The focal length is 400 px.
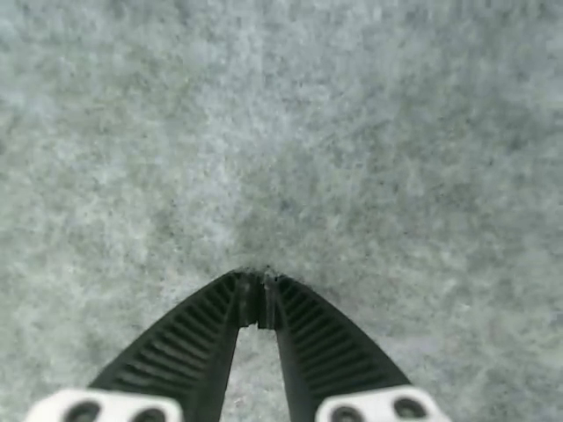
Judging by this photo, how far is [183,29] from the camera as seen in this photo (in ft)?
0.37

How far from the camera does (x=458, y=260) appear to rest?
0.13 m

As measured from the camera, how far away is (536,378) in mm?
138

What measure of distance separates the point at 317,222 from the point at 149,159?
5.5 centimetres

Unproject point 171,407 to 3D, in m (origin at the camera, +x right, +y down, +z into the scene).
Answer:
(-0.019, 0.036, 0.073)

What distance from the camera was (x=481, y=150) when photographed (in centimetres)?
12.2

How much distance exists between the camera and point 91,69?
0.11 meters

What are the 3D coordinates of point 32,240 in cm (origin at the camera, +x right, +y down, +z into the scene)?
(-7.6, 1.0, 12.4)

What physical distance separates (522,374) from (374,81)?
4.42 inches

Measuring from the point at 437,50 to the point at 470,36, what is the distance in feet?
0.03

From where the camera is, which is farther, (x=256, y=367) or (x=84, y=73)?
(x=256, y=367)

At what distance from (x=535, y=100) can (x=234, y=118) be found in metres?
0.09

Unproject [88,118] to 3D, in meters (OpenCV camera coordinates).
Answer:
(-0.055, -0.026, 0.117)

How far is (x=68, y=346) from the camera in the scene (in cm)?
13.1

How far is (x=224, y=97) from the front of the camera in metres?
0.12

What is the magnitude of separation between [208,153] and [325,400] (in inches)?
2.96

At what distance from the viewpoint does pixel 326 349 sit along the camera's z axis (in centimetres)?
9.2

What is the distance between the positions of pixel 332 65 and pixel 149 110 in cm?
5.5

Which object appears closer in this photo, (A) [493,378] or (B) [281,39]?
(B) [281,39]

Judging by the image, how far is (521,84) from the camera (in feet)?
0.39

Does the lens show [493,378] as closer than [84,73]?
No
